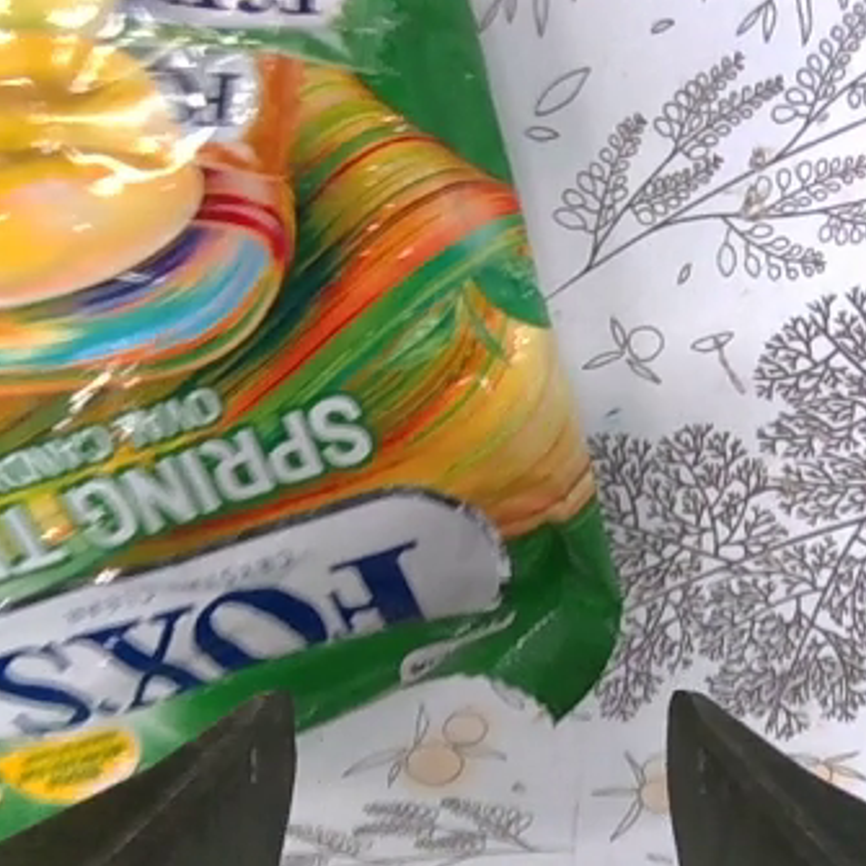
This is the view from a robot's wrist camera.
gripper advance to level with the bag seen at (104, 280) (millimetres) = 33
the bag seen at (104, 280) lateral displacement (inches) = left 1.9
